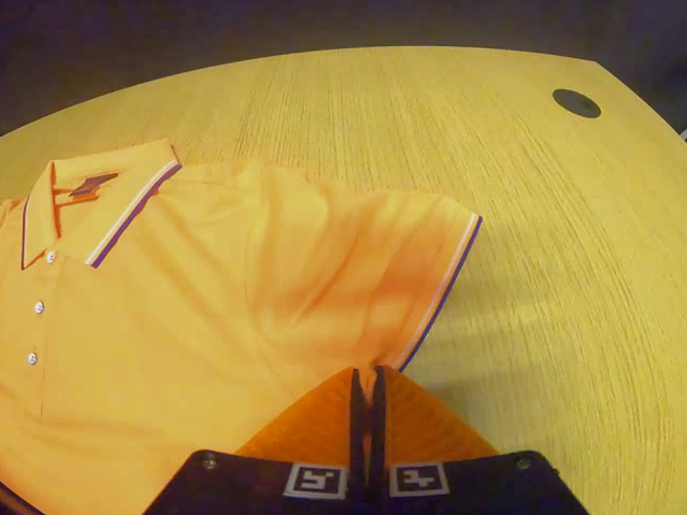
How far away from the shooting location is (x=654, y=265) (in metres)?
0.143

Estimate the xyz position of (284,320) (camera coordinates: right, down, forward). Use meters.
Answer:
(-0.028, 0.034, 0.160)

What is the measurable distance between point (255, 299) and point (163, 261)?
0.068 meters

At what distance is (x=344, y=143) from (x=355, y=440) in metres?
0.209

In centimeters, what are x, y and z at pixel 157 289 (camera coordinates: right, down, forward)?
(-10.5, 2.3, 17.5)

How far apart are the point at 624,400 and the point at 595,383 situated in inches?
0.84

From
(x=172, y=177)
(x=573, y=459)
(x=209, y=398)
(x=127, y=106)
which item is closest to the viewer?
(x=573, y=459)

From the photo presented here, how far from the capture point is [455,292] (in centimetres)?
15.5

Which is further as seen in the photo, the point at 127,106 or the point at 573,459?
the point at 127,106

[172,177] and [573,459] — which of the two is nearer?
[573,459]

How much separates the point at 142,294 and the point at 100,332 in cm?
3.9

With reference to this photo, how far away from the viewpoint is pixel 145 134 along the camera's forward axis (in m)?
0.271

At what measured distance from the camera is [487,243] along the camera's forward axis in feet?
0.556

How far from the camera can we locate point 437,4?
28.5 cm

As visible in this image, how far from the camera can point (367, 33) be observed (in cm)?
32.6

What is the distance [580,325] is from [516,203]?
0.090 meters

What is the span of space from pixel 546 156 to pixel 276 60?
317 millimetres

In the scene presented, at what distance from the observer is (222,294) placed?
0.172 meters

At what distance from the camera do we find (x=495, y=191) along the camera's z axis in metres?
0.190

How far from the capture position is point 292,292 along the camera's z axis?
0.167 meters

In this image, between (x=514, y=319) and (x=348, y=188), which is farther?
(x=348, y=188)

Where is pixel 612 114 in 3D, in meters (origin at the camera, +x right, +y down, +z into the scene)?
(0.264, -0.154, 0.234)

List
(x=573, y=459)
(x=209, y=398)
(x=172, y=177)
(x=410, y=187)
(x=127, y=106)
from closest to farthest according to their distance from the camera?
1. (x=573, y=459)
2. (x=209, y=398)
3. (x=410, y=187)
4. (x=172, y=177)
5. (x=127, y=106)
